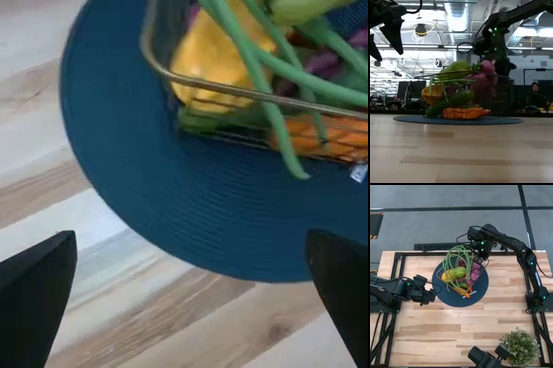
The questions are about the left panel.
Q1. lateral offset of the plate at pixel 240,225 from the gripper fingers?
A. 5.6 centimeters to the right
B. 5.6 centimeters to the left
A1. A

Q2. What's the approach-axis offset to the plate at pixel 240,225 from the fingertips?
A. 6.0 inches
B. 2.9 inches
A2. A

